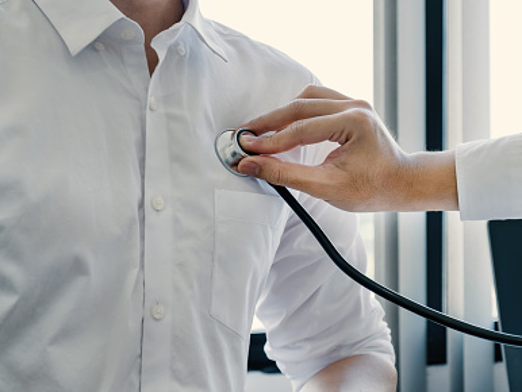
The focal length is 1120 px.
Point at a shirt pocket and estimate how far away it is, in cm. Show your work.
Location: (242, 254)
Edge pixels: (230, 329), (252, 193)
Apparent size = √((252 - 230)² + (329 - 193)²) = 138 px
Real size ≈ 12.6 cm
Distance from the camera = focal length · real size / apparent size = 1120 · 12.6 / 138 = 102.3 cm
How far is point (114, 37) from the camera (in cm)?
98.8
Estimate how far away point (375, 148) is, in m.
0.988
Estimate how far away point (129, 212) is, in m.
0.954
